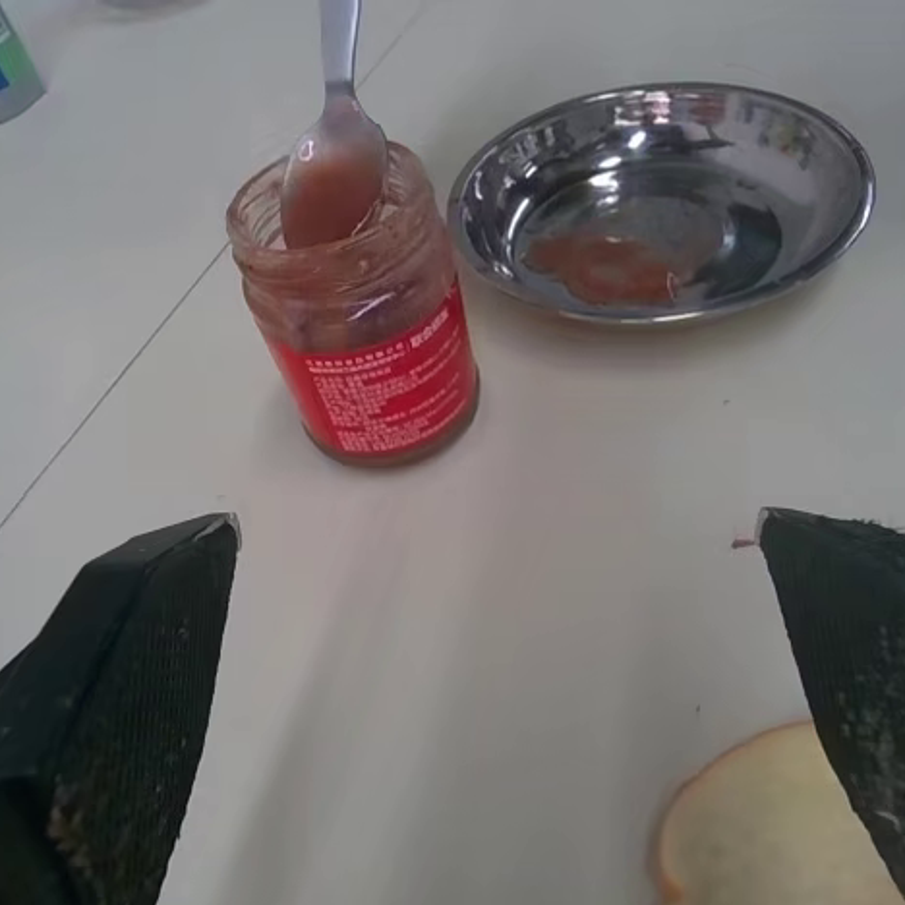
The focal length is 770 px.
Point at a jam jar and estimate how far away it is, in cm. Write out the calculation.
Location: (362, 323)
Edges: (262, 333), (456, 280)
Size in the image = sqrt((456 - 262)^2 + (333 - 280)^2) = 201 px
Actual size: about 5.4 cm
Distance = focal length * actual size / size in the image = 770 * 5.4 / 201 = 20.7 cm
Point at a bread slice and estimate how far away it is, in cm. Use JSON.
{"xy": [766, 846], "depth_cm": 14.5}
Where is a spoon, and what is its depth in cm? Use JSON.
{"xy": [335, 169], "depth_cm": 19.1}
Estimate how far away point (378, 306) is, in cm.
19.0
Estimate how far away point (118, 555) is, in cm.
7.9
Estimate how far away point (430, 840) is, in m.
0.169
